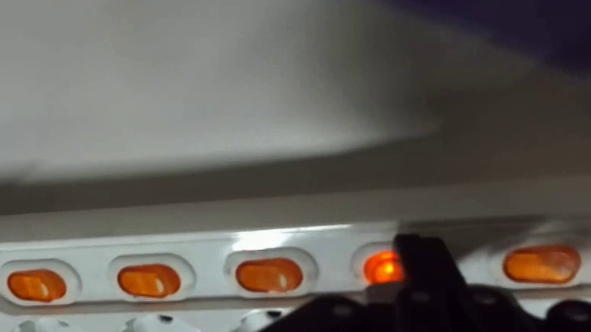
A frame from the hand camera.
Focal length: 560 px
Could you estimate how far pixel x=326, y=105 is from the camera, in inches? 7.7
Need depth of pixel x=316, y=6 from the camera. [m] 0.187
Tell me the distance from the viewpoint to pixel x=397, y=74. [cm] 18.9
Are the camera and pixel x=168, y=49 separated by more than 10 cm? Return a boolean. True
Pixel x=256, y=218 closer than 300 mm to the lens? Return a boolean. True
